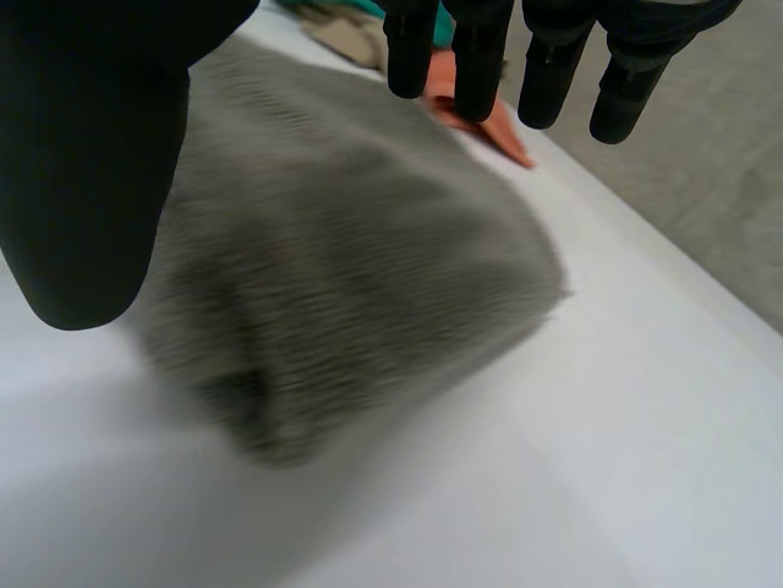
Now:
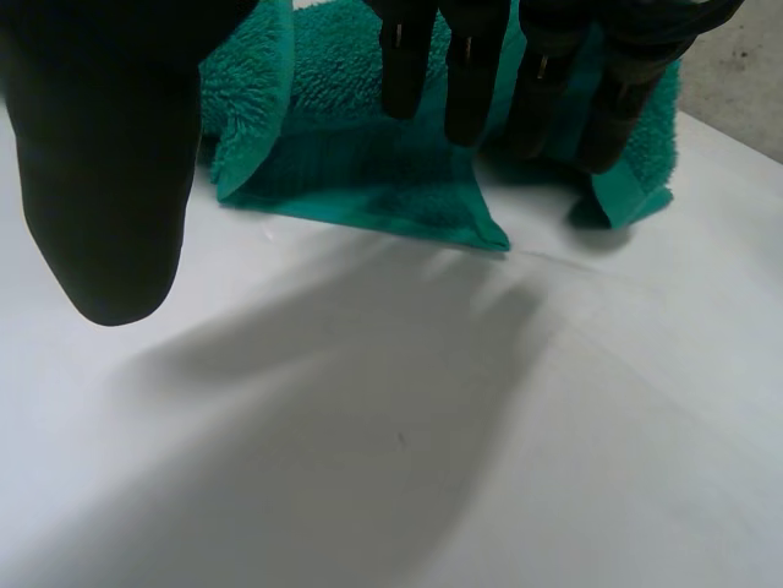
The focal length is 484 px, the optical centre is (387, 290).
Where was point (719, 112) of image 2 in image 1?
out of view
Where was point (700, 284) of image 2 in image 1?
out of view
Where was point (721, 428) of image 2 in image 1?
out of view
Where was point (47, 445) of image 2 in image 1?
out of view
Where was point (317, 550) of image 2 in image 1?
out of view
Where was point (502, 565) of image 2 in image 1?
out of view
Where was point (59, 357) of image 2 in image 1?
out of view
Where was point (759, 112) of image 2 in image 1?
out of view
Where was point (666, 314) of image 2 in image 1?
out of view
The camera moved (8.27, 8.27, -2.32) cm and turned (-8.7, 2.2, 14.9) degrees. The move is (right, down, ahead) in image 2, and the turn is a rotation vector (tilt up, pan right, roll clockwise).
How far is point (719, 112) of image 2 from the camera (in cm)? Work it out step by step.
In image 1: out of view, so can't triangulate
Estimated depth ≈ 57.8 cm
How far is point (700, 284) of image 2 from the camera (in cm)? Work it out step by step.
In image 1: out of view, so can't triangulate
Estimated depth ≈ 26.2 cm
